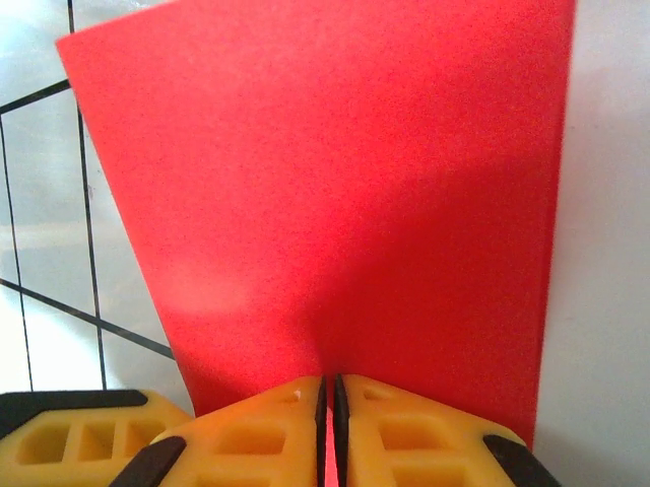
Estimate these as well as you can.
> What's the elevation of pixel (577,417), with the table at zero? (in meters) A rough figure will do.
0.00 m
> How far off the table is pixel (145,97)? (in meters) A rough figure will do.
0.02 m
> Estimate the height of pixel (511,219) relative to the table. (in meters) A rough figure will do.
0.00 m
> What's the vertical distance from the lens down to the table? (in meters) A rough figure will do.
0.07 m
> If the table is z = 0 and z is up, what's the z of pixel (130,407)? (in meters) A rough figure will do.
0.02 m
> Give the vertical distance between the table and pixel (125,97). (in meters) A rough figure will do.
0.02 m
